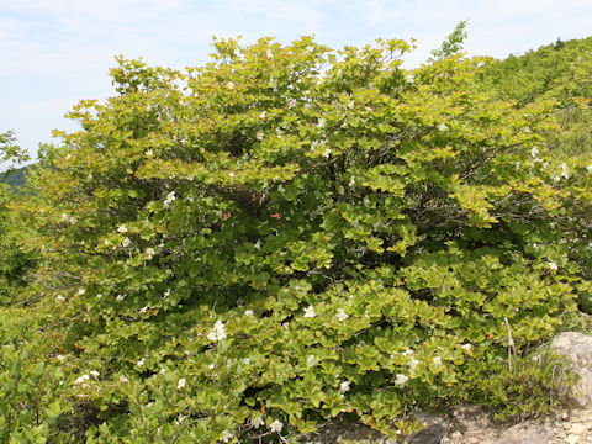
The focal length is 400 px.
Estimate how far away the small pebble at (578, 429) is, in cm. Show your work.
Opposite edges: (570, 427), (590, 429)
Real size ~ 14.1 cm
Size in the image = sqrt((590 - 570)**2 + (429 - 427)**2) = 20 px
Depth = focal length * real size / size in the image = 400 * 14.1 / 20 = 282.0 cm
